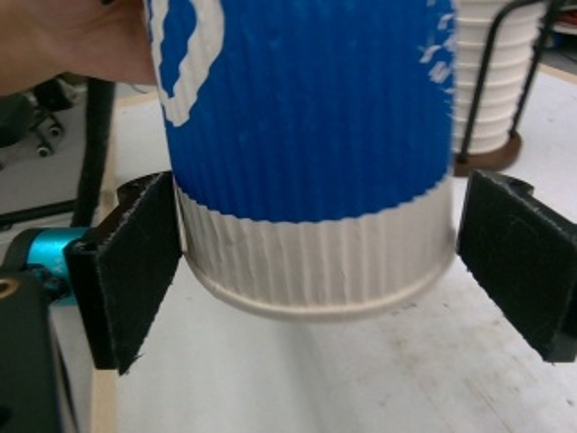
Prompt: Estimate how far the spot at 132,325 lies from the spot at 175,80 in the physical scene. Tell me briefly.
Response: Around 5.2 cm.

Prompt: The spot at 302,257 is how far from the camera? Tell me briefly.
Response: Around 8.5 cm.

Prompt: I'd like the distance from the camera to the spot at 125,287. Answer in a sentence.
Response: It's about 7.8 cm away.

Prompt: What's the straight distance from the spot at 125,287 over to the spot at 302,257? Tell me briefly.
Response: Just about 3.7 cm.

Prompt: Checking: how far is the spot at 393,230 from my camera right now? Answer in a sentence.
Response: It's roughly 8.5 cm from the lens.

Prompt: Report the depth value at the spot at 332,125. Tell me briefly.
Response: 7.5 cm, roughly.

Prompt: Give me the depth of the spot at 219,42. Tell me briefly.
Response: 8.3 cm or so.

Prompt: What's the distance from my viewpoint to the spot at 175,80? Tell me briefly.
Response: Around 8.2 cm.

